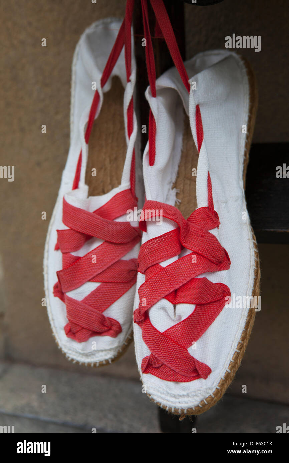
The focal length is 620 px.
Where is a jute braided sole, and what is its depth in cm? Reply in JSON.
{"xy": [255, 287], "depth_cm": 43.7}
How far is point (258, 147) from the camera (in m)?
0.528
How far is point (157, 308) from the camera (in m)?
0.415
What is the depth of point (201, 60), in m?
0.507
